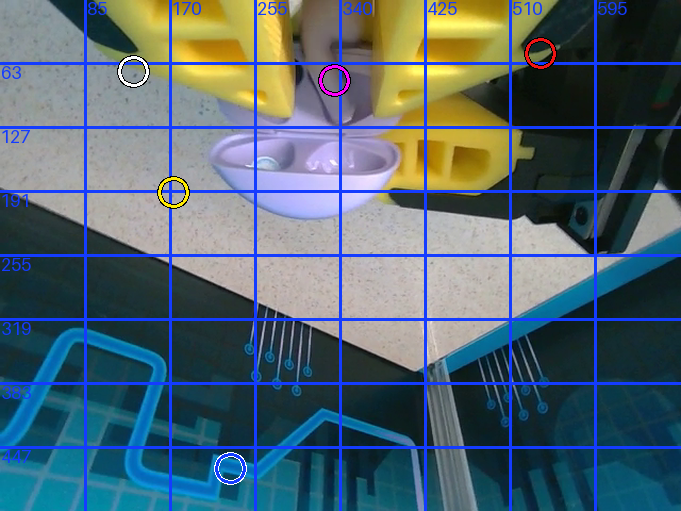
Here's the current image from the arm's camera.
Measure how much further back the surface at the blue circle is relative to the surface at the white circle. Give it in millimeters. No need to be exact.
My estimate is 104 mm.

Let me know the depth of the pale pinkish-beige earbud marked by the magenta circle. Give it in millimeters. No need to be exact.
I'd estimate 97 mm.

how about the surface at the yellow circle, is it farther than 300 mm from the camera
Yes.

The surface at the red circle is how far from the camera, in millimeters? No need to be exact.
65 mm.

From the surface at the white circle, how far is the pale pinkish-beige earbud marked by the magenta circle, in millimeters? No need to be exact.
approx 415 mm

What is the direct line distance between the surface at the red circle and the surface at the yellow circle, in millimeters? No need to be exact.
Approximately 530 mm.

